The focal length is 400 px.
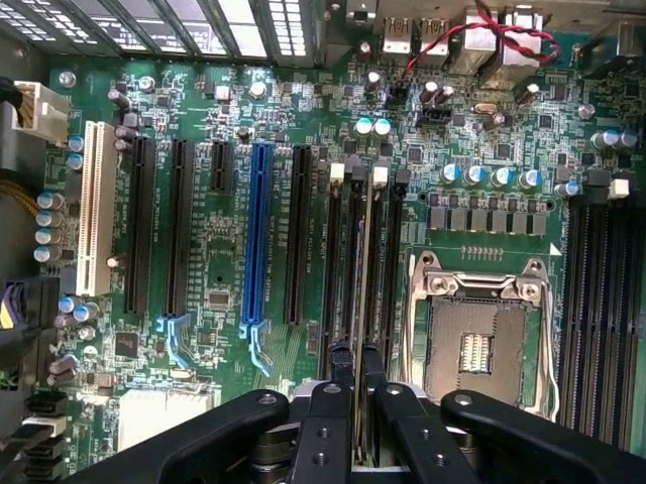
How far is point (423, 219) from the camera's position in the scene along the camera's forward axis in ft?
0.674

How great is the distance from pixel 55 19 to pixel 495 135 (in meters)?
0.214

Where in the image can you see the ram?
(364,272)

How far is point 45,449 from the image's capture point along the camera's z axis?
0.202 m

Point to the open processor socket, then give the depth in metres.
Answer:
(482, 348), 0.205 metres

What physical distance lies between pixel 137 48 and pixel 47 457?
0.212 meters

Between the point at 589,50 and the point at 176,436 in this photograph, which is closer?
the point at 176,436

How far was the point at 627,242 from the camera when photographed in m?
0.203

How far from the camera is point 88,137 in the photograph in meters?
0.191

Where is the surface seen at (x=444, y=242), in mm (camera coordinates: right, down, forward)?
(63, -2, 205)

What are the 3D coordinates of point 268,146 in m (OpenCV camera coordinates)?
(-0.027, -0.050, 0.198)

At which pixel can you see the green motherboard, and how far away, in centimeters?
(212, 262), 20.7 centimeters

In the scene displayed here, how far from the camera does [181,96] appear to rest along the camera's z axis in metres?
0.206

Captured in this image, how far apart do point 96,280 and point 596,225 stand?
252 millimetres

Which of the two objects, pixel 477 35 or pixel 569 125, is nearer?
pixel 477 35

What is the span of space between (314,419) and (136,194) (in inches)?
6.09

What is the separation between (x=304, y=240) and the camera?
0.664 ft

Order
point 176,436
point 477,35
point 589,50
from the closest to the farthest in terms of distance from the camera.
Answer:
point 176,436, point 477,35, point 589,50

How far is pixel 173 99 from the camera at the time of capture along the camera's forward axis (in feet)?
0.676

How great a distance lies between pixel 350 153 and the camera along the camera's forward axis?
206mm
